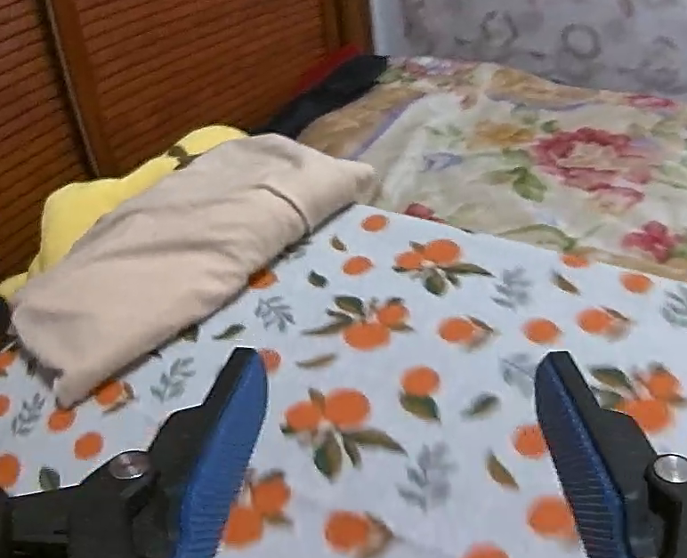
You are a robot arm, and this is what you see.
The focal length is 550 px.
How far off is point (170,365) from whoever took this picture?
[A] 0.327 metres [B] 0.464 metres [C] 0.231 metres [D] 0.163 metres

A

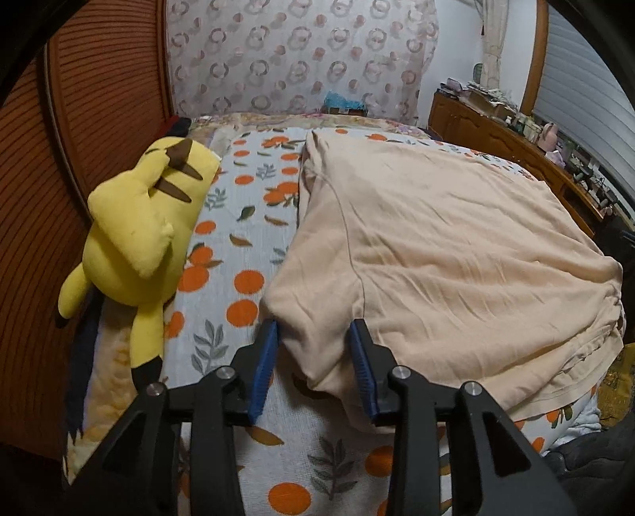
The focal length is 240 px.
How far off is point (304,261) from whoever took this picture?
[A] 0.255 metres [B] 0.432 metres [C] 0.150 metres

C

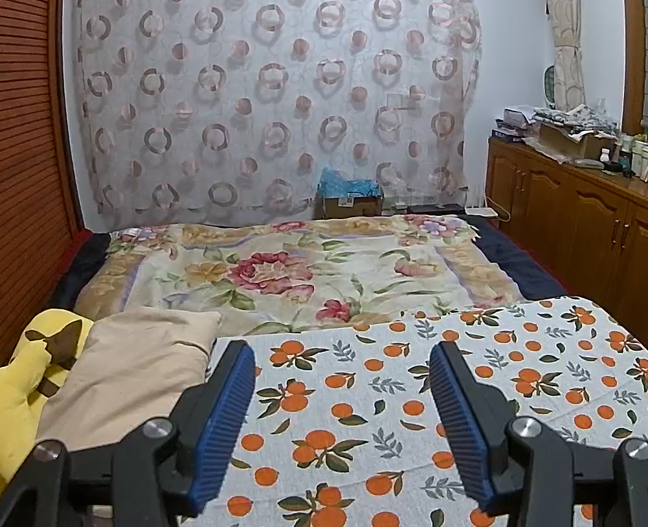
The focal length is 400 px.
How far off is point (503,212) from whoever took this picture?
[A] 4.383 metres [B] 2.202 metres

B

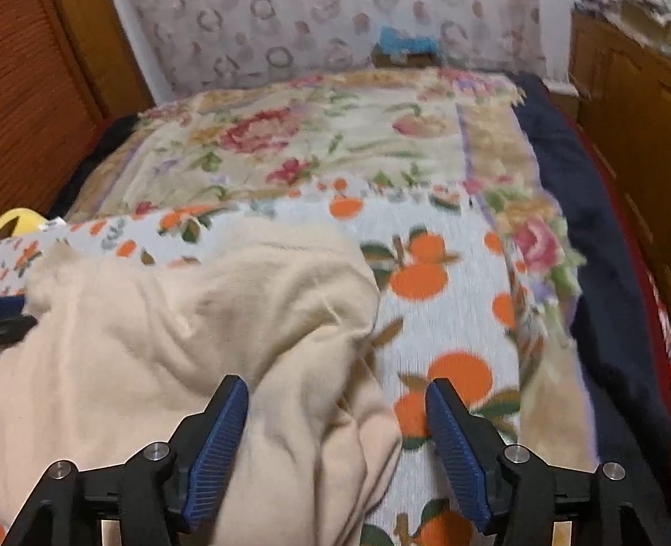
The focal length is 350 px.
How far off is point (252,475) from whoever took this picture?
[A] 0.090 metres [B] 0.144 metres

A

